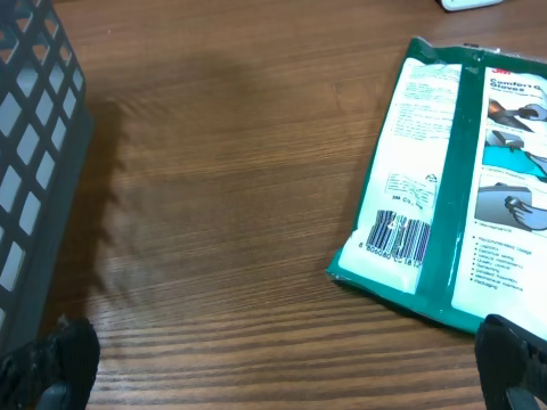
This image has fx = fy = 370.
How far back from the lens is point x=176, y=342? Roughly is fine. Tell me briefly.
From where the picture was taken, point x=176, y=342 is about 23 centimetres away.
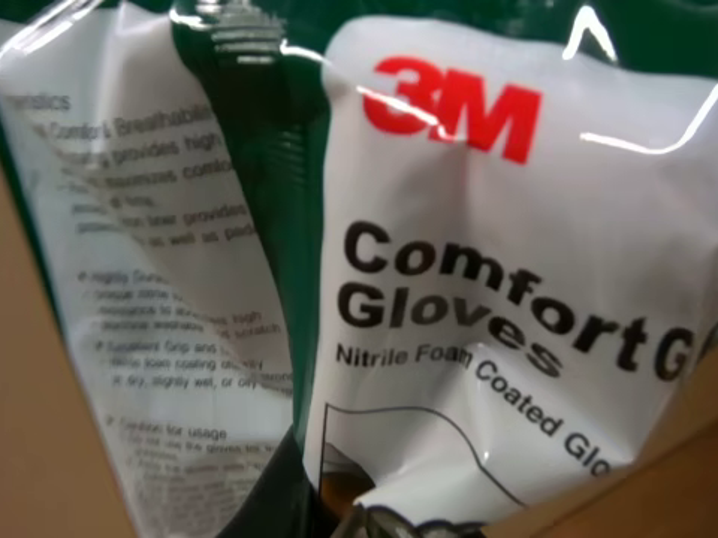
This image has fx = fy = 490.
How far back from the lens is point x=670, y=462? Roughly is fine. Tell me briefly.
From where the picture was taken, point x=670, y=462 is about 55 centimetres away.
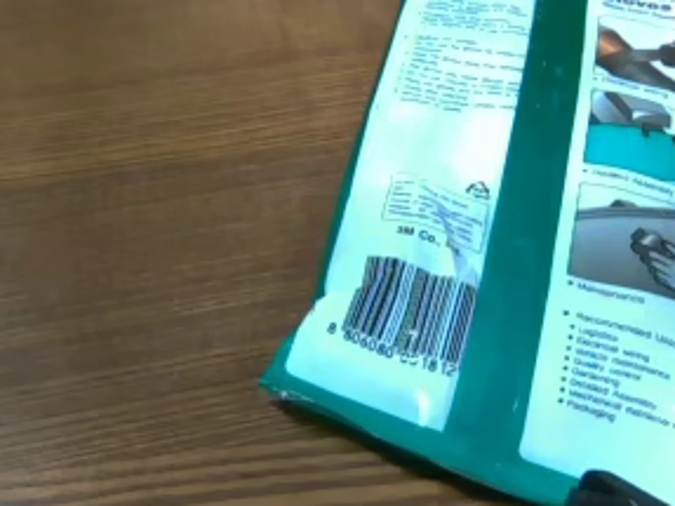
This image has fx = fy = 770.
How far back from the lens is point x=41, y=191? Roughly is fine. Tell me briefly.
From where the picture was taken, point x=41, y=191 is about 28 centimetres away.
